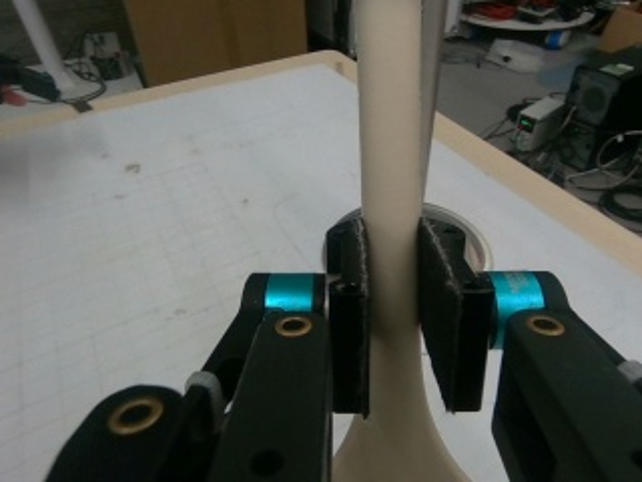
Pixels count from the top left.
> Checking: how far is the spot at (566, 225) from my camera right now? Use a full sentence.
The camera sees the spot at (566, 225) at a depth of 42.9 cm.
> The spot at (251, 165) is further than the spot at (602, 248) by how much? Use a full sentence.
The additional distance from the camera to the spot at (251, 165), beyond the spot at (602, 248), is 10.4 cm.
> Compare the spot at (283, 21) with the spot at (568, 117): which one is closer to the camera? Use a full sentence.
When the spot at (283, 21) and the spot at (568, 117) are compared by distance to the camera, the closer is the spot at (568, 117).
